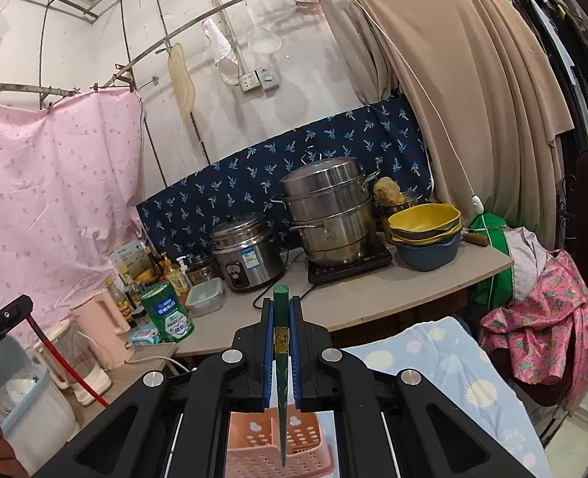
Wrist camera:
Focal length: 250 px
In camera coordinates, the surface at (239, 171) has a depth of 109 centimeters.
In this photo, of the surface at (246, 288) and the surface at (318, 311), the one closer to the camera is the surface at (318, 311).
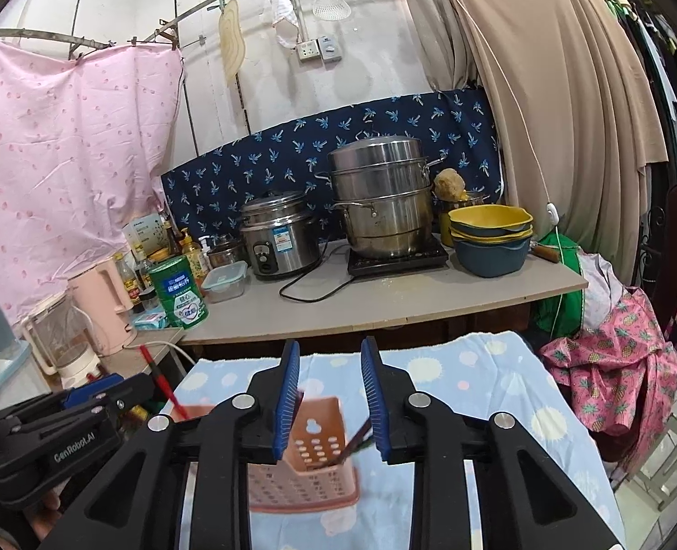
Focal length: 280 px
In camera coordinates, the surface at (344, 317) has a depth of 62 centimeters.
In this photo, of the surface at (183, 156) and the surface at (524, 229), the one closer to the camera is the surface at (524, 229).
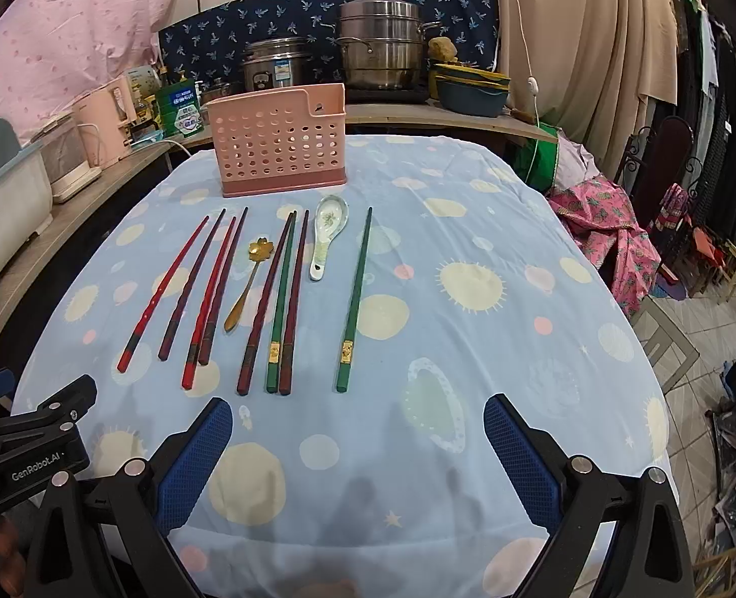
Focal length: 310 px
In camera coordinates, the surface at (342, 50) has a depth of 75 centimeters.
In this photo, of the surface at (522, 303) and the surface at (243, 125), the one closer to the camera is the surface at (522, 303).
